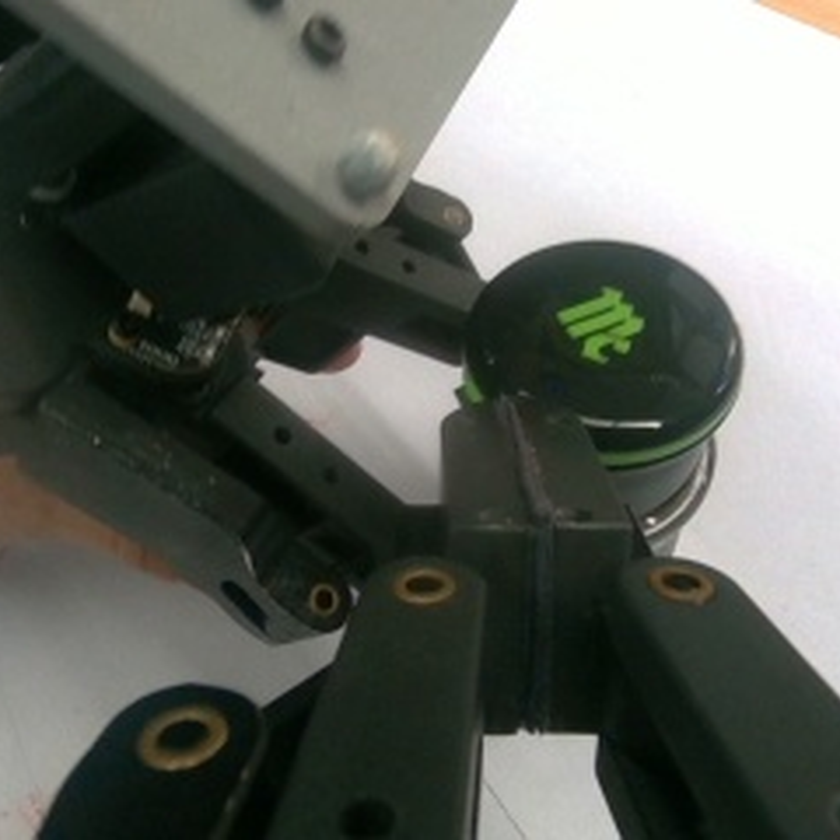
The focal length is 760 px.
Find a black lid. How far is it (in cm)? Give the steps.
Pixel: (603, 337)
Edges: (495, 278), (726, 410)
Apparent size = sqrt((726 - 495)**2 + (410 - 278)**2) = 266 px
True size ~ 4.0 cm
Depth = focal length * true size / apparent size = 760 * 4.0 / 266 = 11.4 cm
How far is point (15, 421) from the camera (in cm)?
8.4
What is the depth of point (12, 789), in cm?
18.9
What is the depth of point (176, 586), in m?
0.215
